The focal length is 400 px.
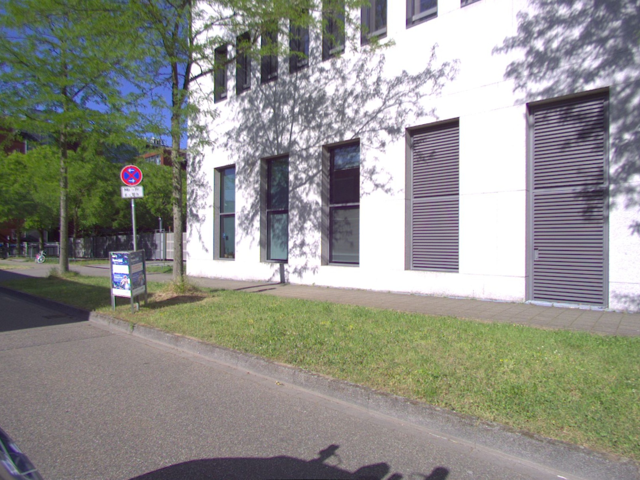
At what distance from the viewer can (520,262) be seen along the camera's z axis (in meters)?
9.00

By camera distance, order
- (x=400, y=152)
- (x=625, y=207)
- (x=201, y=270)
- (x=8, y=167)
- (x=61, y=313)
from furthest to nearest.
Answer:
(x=8, y=167), (x=201, y=270), (x=400, y=152), (x=61, y=313), (x=625, y=207)

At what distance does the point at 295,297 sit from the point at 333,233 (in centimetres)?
350

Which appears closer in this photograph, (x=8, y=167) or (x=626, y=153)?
(x=626, y=153)

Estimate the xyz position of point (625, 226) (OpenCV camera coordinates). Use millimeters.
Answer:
(5881, -255, 7789)

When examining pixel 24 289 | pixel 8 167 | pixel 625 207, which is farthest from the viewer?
pixel 8 167

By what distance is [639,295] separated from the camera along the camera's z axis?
764cm

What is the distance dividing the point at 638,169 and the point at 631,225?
1.01m

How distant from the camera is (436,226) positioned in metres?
10.5

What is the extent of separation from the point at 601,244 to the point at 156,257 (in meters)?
30.6

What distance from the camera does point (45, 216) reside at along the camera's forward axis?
2965cm

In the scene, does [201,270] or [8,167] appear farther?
[8,167]

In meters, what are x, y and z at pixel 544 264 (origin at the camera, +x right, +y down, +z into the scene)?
(4.98, 0.53, 8.96)

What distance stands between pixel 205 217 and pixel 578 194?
13383 millimetres

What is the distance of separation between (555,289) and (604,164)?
271 cm

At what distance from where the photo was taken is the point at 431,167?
10653 mm

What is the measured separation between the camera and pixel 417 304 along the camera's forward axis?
891 cm

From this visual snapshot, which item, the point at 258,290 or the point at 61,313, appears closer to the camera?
the point at 61,313

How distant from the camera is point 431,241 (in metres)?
10.6

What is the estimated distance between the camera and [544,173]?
8.96 meters

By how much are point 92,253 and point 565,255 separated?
142ft

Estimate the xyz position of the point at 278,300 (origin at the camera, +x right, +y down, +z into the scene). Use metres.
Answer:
(-1.03, 1.45, 9.88)

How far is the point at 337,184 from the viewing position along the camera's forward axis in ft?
47.5
